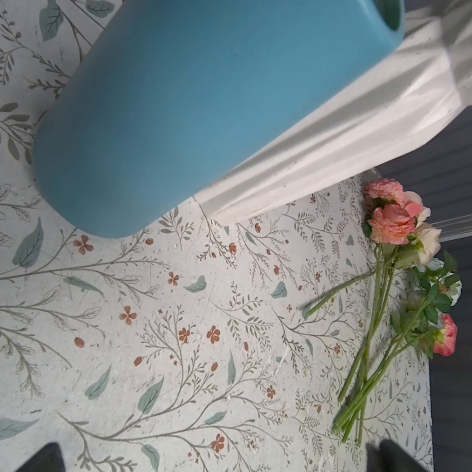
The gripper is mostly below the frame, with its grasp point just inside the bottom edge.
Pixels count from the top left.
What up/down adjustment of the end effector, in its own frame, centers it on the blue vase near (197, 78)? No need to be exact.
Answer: Up: 4 in
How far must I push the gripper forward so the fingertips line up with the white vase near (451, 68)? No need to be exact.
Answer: Around 5 in
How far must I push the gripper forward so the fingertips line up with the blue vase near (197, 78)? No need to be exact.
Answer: Around 3 in
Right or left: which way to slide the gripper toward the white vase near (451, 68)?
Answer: Right
